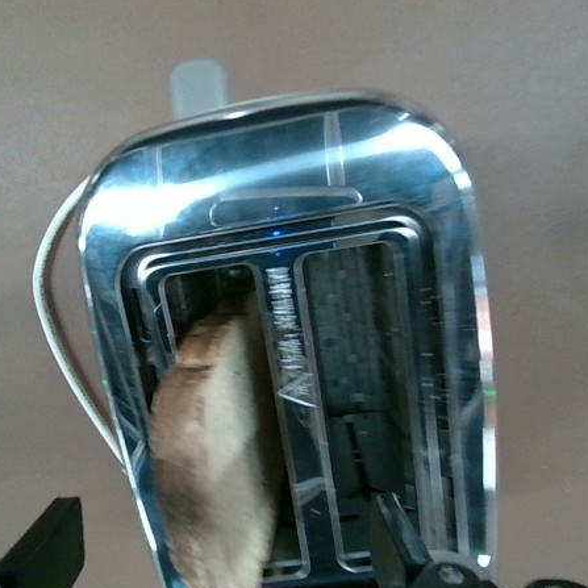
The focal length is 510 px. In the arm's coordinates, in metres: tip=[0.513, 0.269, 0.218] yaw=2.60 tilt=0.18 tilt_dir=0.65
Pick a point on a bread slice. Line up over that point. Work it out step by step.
Bread slice: at (217, 449)
Going straight down, the gripper lands at: (234, 479)
Error right in the picture ≈ -0.006 m
Error up in the picture ≈ 0.013 m
Picture right, in the arm's axes = (cos(yaw), sin(yaw)) = (cos(2.60), sin(2.60)) = (-0.857, 0.516)
Picture up, in the arm's axes = (-sin(yaw), cos(yaw)) = (-0.516, -0.857)
Move = error right · picture right + error up · picture up = -0.006 · (-0.857, 0.516) + 0.013 · (-0.516, -0.857) = (-0.002, -0.014) m
Target = tip + move = (0.513, 0.269) + (-0.002, -0.014) = (0.511, 0.255) m
Length of the move = √((-0.002)² + (-0.014)²) = 0.014 m
Lined up before the move (within 0.02 m)? 0.014 < 0.02, so yes
